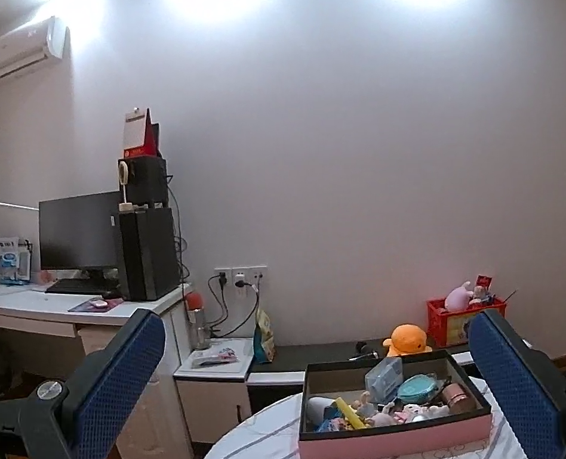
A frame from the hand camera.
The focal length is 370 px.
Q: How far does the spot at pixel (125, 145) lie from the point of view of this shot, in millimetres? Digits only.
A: 1458
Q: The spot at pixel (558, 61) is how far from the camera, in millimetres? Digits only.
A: 1455
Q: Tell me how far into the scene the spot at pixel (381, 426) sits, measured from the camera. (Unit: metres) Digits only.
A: 0.44
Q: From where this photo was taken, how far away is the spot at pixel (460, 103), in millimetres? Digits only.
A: 1542
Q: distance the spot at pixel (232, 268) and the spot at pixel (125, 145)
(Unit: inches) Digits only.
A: 29
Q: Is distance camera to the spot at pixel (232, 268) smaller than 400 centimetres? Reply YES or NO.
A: YES
